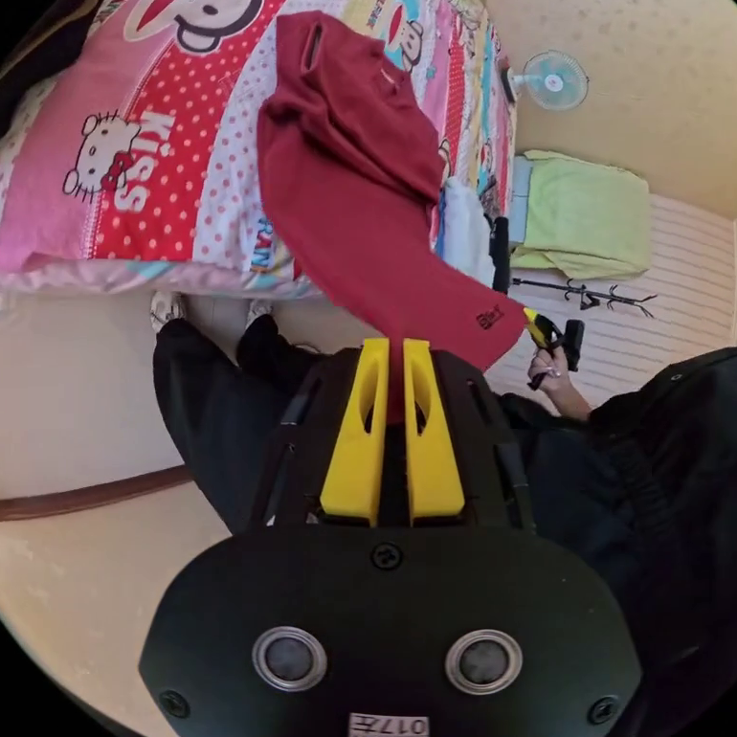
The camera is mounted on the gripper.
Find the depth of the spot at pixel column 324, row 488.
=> 0.069m
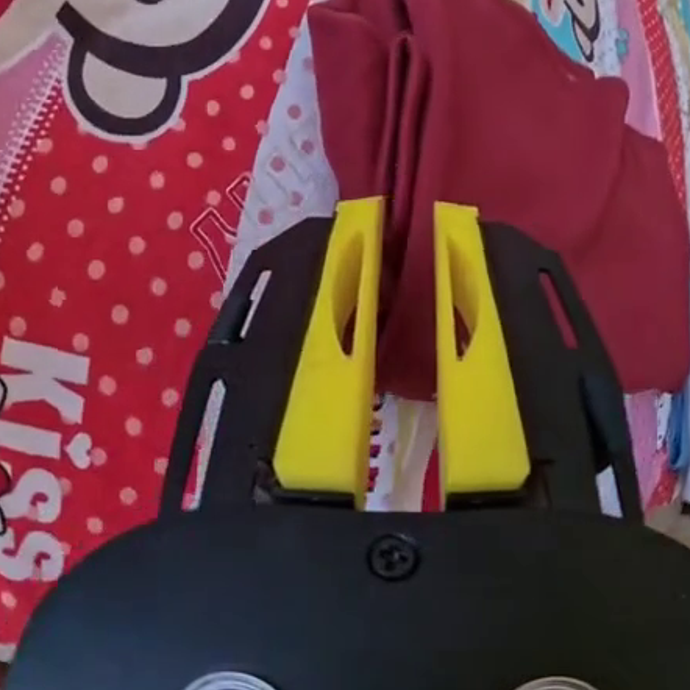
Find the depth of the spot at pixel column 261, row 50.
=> 0.202m
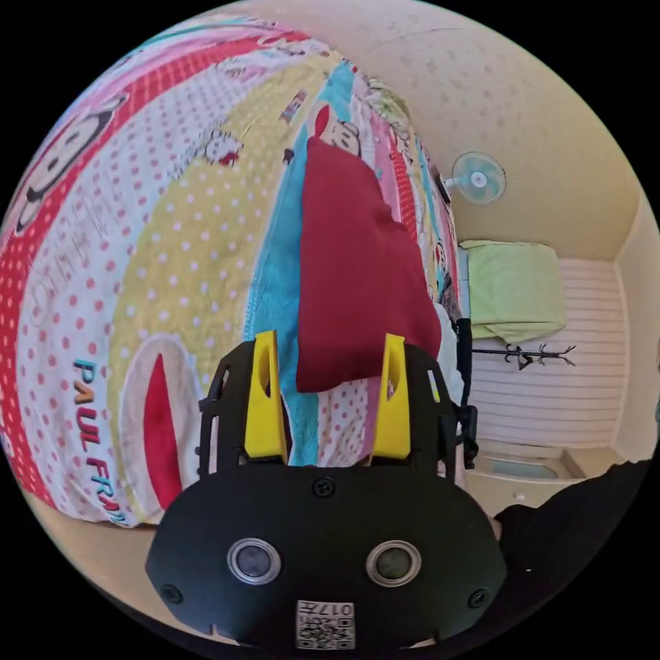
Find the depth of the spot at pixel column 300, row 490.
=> 0.045m
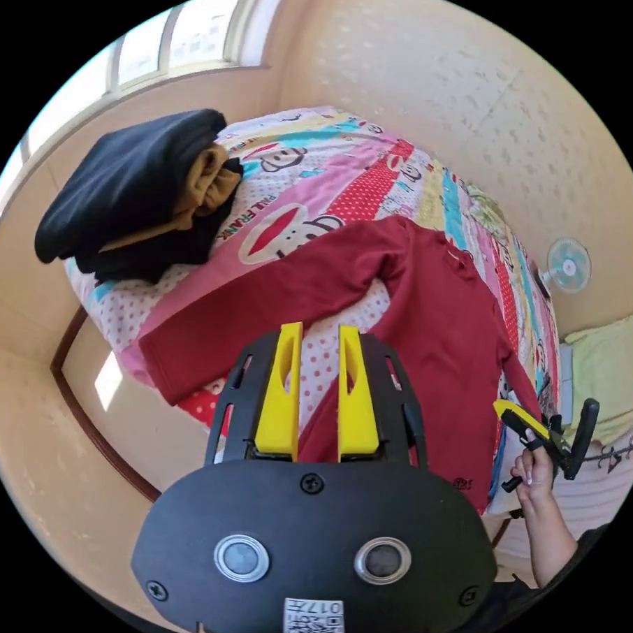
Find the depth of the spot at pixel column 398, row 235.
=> 0.425m
